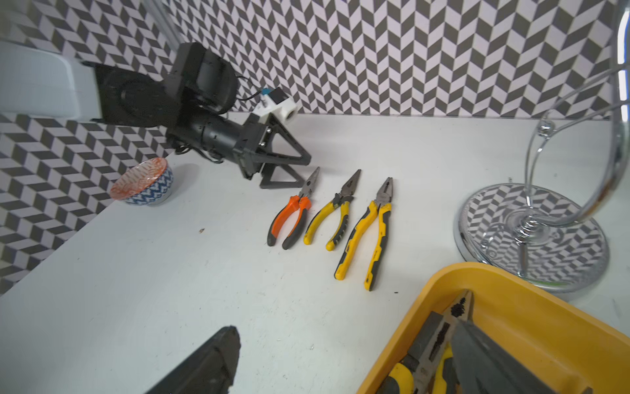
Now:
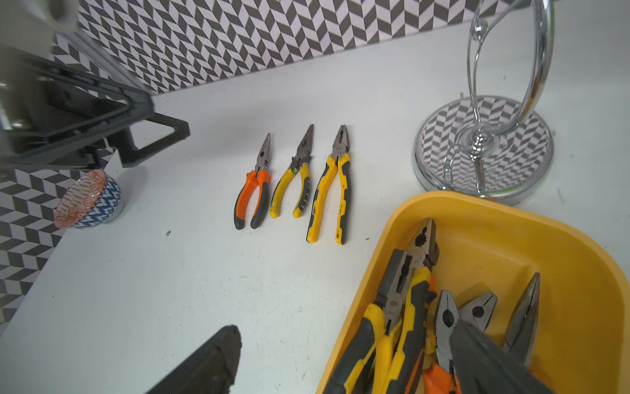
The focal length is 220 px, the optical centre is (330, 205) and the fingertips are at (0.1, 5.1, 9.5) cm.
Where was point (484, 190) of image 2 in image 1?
[530, 278]
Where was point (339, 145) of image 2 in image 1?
[383, 194]
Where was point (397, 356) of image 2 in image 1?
out of view
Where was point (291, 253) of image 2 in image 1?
[314, 284]
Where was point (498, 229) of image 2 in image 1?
[548, 323]
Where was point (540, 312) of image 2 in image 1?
out of view
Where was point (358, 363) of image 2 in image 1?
out of view
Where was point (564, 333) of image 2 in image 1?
out of view
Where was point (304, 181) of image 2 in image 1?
[343, 218]
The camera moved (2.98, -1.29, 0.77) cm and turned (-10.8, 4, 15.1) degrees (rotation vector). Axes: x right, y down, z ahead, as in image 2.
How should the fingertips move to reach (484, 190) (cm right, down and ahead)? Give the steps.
Match in image 1: (530, 278)
Lens distortion: small
With the camera's turn undone = (530, 278) rotated by (10.8, -4, -15.1) degrees = (506, 184)
Parallax in x = 506 - 484 = 22 px
Pixels from centre = 506 - 330 = 176 px
Depth = (focal length · move right - pixels from centre · move ahead) / parallax = (220 · 2.98 - 176 · 0.77) / 22 = (655.6 - 135.52) / 22 = 520.08 / 22 = 23.6 cm
Right of the camera ≈ 16.4 cm
Down from the camera ≈ -1.5 cm
Offset = (right, down, depth) - fingertips = (16.4, -1.5, 23.6) - (0.1, 5.1, 9.5) = (16.3, -6.6, 14.1) cm
Is that point where the fingertips would close? no
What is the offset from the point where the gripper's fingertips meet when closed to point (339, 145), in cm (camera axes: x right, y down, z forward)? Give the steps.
Match in image 1: (383, 194)
Lens distortion: small
With the camera's turn undone = (383, 194) rotated by (10.8, -4, -15.1) degrees = (358, 141)
Parallax in x = 358 - 339 = 19 px
Pixels from centre = 358 - 330 = 28 px
Depth = (focal length · move right - pixels from centre · move ahead) / parallax = (220 · 2.98 - 28 · 0.77) / 19 = (655.6 - 21.56) / 19 = 634.04 / 19 = 33.4 cm
Right of the camera ≈ 1.4 cm
Down from the camera ≈ -8.5 cm
Offset = (right, down, depth) - fingertips = (1.4, -8.5, 33.4) - (0.1, 5.1, 9.5) = (1.3, -13.6, 23.9) cm
Is that point where the fingertips would close? no
